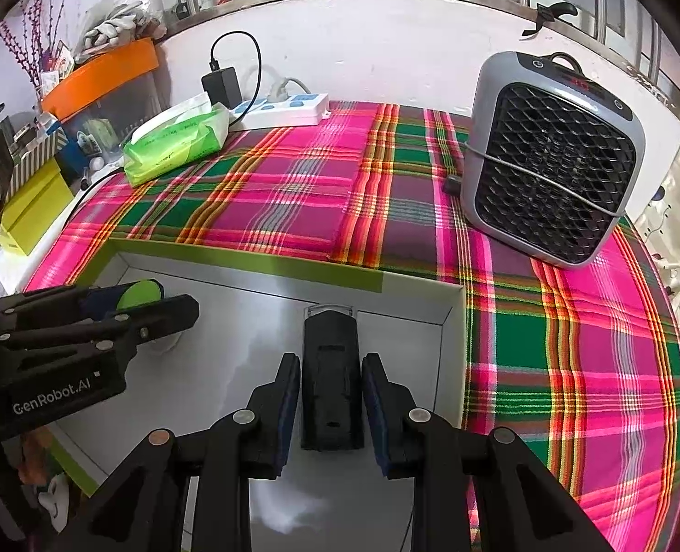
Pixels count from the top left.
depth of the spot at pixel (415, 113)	35.1cm
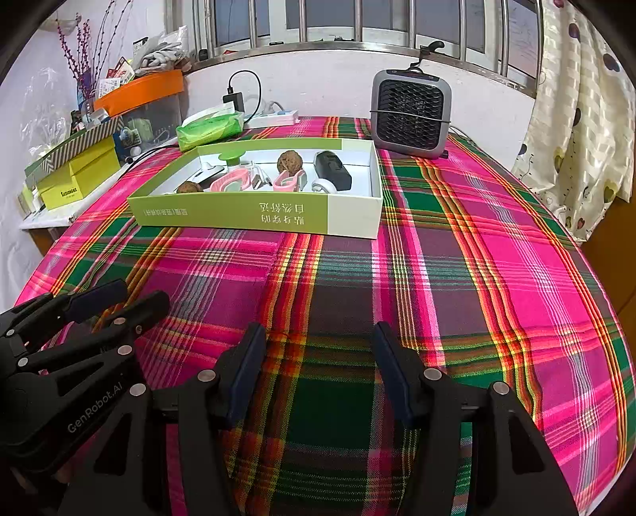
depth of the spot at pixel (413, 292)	14.5cm
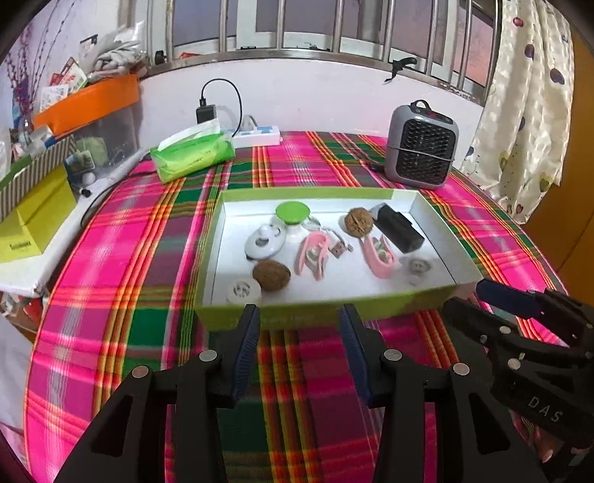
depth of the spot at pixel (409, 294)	15.3cm
